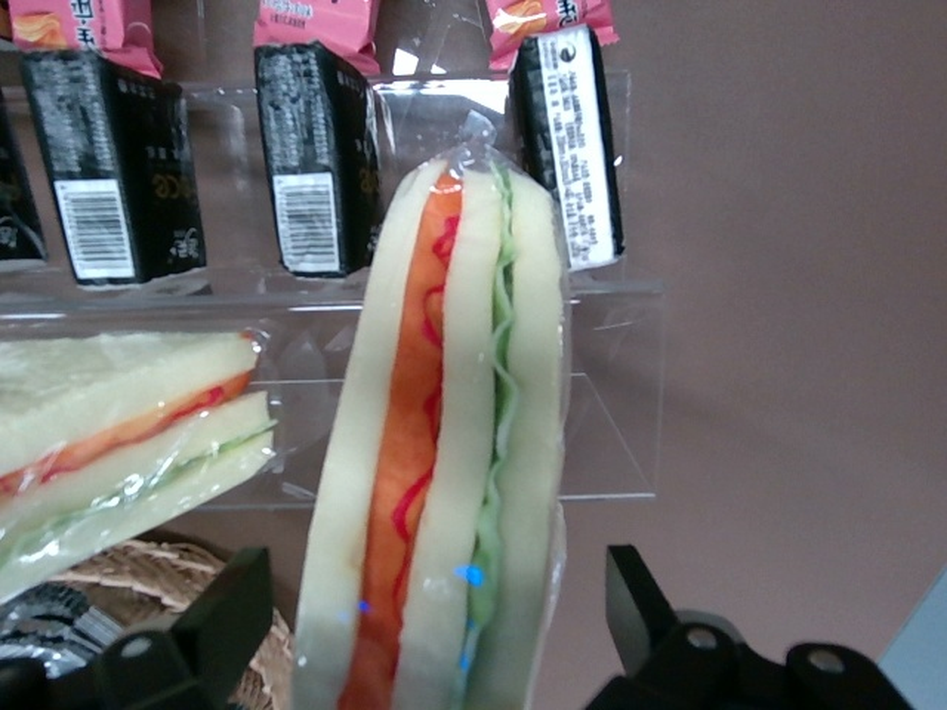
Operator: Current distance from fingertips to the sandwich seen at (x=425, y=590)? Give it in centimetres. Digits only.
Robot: 4.1
